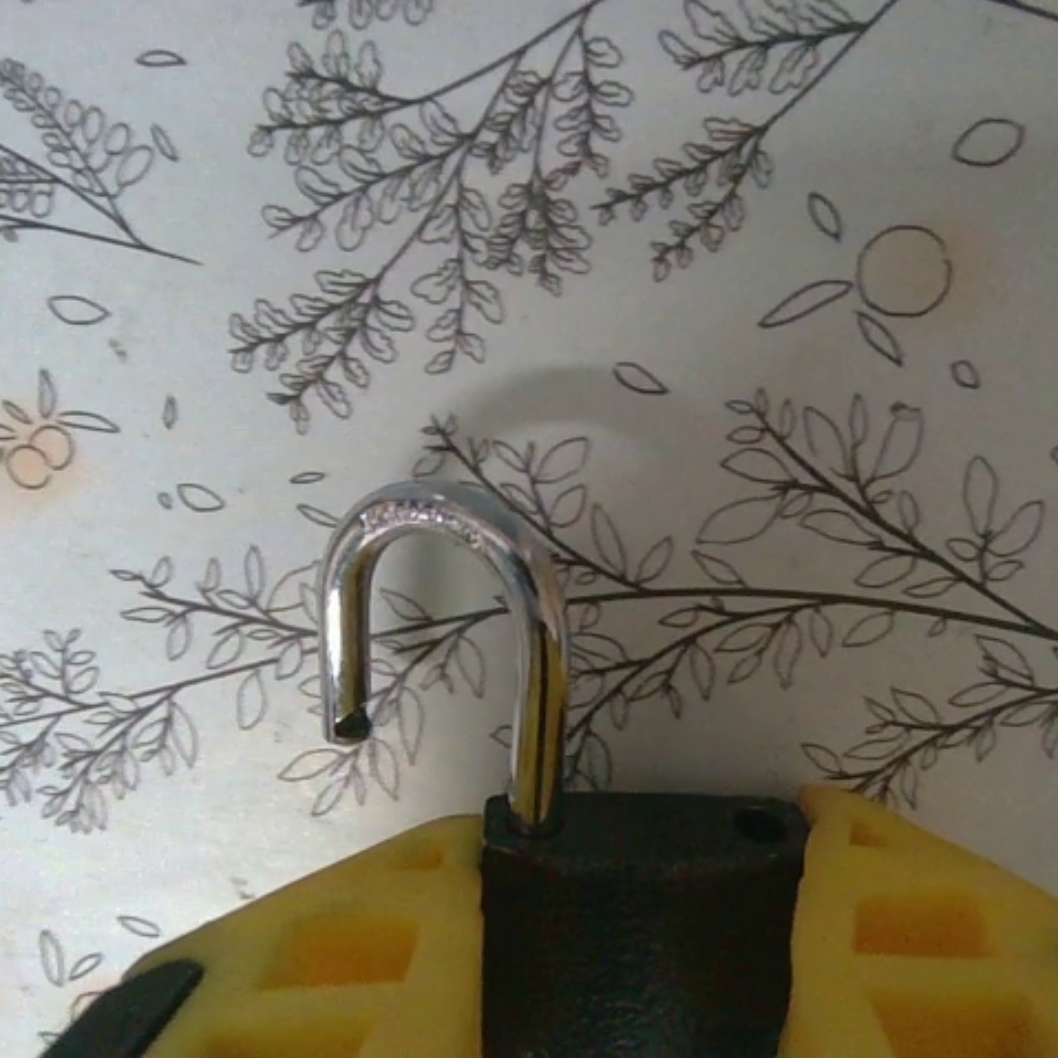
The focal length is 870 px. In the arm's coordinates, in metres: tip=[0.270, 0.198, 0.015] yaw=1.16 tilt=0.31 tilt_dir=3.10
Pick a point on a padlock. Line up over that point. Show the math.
Padlock: pixel (643, 926)
Going straight down, the gripper lands at: (626, 855)
Offset right in the image: about 0.003 m
Offset up in the image: about 0.003 m
Image right, in the arm's axes = (cos(yaw), sin(yaw)) = (cos(1.16), sin(1.16)) = (0.399, 0.917)
Image up, in the arm's axes = (-sin(yaw), cos(yaw)) = (-0.917, 0.399)
Move = offset right * image right + offset up * image up = 0.003 * (0.399, 0.917) + 0.003 * (-0.917, 0.399) = (-0.002, 0.004) m
New position = tip + move = (0.270, 0.198) + (-0.002, 0.004) = (0.268, 0.202) m
Distance to move = sqrt((-0.002)^2 + 0.004^2) = 0.004 m
Lined up already (within 0.02 m)? 0.004 < 0.02, so yes
